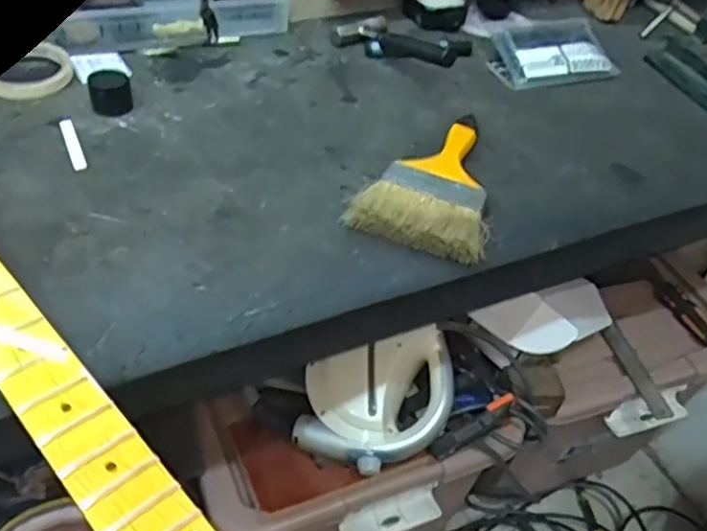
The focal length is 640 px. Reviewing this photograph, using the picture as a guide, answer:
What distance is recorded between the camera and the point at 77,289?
1.586ft

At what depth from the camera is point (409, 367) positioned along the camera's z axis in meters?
0.835

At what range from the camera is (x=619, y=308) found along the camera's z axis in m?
1.021

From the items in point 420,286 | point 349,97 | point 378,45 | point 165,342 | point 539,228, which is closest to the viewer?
point 165,342

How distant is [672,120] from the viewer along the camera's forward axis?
0.771 metres

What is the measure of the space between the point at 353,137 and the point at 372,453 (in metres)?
0.361

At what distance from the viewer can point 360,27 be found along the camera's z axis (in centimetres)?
84.7

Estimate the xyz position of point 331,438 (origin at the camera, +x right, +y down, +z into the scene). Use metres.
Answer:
(-0.026, 0.206, 0.762)

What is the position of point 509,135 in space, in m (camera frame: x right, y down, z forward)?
(0.173, -0.144, 0.716)

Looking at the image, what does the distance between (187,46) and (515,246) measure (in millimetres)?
477

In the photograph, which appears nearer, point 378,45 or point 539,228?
point 539,228

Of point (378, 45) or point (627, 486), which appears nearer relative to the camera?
point (378, 45)

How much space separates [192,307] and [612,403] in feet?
2.241

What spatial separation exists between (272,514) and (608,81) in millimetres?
680

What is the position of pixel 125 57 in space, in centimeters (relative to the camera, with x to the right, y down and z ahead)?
(-26.7, -24.4, 75.0)

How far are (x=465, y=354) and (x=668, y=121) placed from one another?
38.0 centimetres

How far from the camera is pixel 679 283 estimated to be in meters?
1.098

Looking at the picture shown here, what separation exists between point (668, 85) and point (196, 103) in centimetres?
60.3

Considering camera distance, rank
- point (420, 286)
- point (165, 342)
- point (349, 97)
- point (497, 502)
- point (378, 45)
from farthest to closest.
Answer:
point (497, 502) → point (378, 45) → point (349, 97) → point (420, 286) → point (165, 342)

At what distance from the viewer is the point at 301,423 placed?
77.7 centimetres

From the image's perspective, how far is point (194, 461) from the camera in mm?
815

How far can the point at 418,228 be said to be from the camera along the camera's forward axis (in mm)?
542

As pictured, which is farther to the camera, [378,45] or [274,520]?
[378,45]
